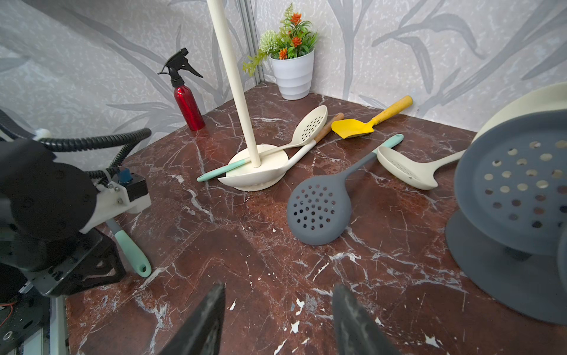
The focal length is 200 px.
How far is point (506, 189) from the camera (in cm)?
16.9
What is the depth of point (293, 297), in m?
0.26
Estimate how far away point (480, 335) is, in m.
0.20
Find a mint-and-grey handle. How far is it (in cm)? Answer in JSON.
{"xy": [136, 258], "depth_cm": 31.5}
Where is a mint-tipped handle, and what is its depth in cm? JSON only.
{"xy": [227, 168], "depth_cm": 43.2}
